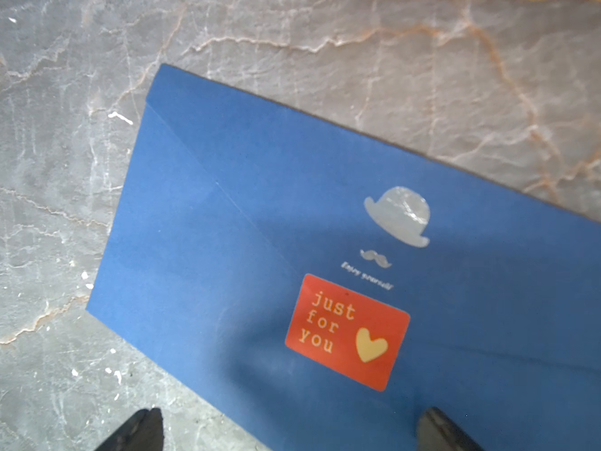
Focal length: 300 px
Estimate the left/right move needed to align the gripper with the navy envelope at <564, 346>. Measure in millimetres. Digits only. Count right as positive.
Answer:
+78
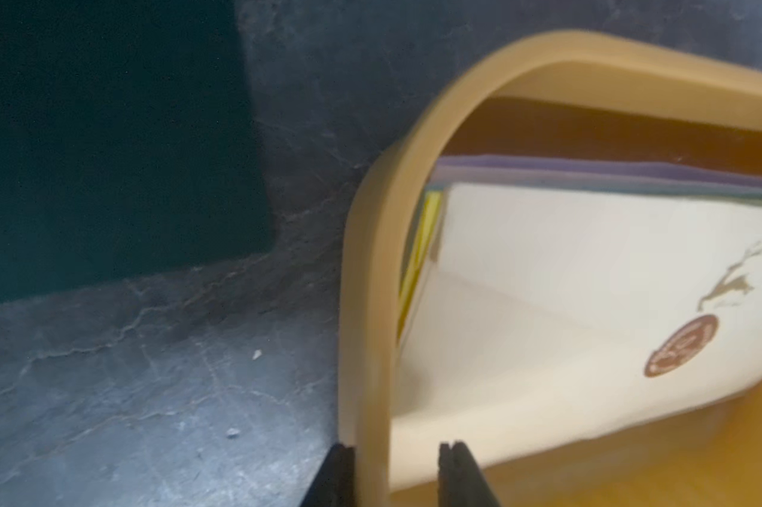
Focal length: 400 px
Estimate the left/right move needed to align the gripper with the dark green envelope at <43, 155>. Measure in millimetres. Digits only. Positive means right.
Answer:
-89
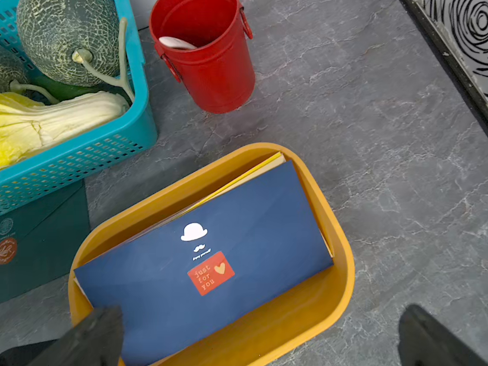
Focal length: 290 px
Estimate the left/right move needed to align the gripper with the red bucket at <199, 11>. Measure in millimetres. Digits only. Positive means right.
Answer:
-74
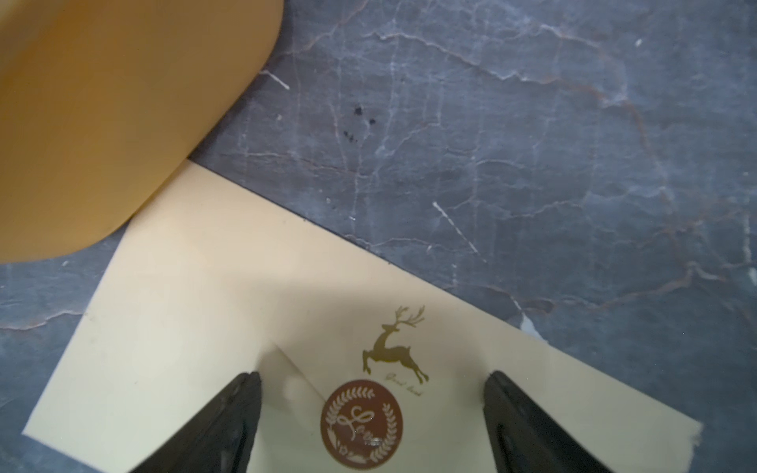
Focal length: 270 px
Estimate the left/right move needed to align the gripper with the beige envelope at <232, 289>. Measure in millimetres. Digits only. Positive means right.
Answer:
-53
